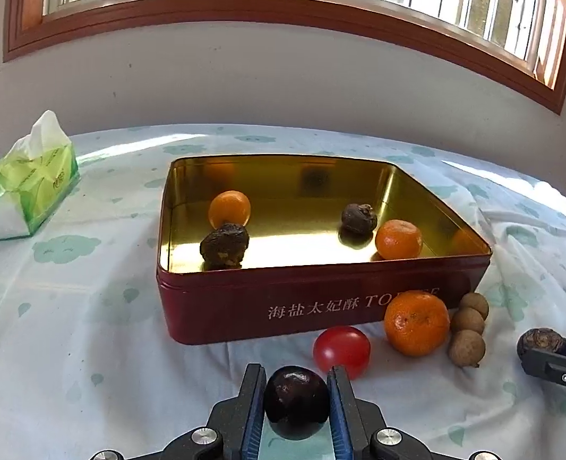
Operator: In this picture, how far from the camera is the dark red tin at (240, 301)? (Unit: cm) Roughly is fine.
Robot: Approximately 17 cm
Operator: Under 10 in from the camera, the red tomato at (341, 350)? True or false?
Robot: True
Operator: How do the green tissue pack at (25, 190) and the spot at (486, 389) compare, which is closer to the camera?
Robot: The spot at (486, 389)
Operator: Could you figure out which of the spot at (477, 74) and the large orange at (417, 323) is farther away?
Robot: The spot at (477, 74)
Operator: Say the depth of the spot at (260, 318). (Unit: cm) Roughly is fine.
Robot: Approximately 18 cm
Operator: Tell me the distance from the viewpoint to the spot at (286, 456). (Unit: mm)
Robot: Approximately 124 mm
